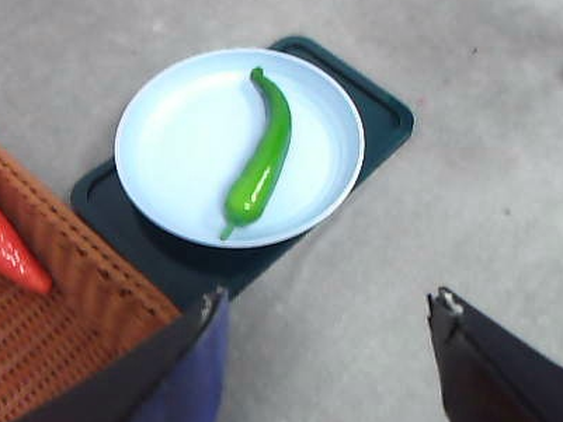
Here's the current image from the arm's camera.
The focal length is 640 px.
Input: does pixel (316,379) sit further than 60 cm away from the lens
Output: no
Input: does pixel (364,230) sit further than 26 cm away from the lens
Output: yes
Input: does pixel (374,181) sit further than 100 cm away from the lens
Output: no
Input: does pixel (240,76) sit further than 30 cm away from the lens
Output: yes
